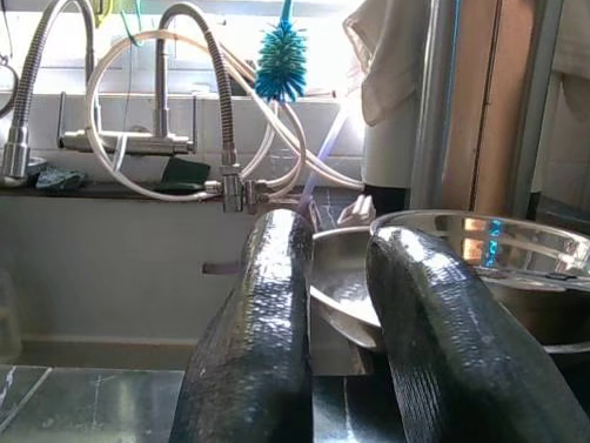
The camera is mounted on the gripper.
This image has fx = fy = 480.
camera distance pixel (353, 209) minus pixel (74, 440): 0.342m
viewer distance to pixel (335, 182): 0.618m
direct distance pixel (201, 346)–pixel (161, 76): 0.616m
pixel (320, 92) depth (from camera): 0.692m
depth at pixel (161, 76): 0.619m
